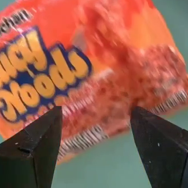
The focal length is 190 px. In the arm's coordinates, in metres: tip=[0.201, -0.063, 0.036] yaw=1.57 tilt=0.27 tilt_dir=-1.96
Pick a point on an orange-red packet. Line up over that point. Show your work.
Orange-red packet: pixel (68, 79)
Where the gripper would land: (104, 114)
Offset right in the image ~ -0.021 m
Offset up in the image ~ 0.020 m
Image right, in the arm's axes = (cos(yaw), sin(yaw)) = (cos(1.57), sin(1.57)) = (0.001, 1.000)
Image up, in the arm's axes = (-sin(yaw), cos(yaw)) = (-1.000, 0.001)
Move = offset right * image right + offset up * image up = -0.021 * (0.001, 1.000) + 0.020 * (-1.000, 0.001) = (-0.020, -0.021) m
Goal = tip + move = (0.201, -0.063) + (-0.020, -0.021) = (0.181, -0.084) m
Distance to move = sqrt((-0.020)**2 + (-0.021)**2) = 0.029 m
Lined up already (within 0.02 m)? 0.029 >= 0.02, so no
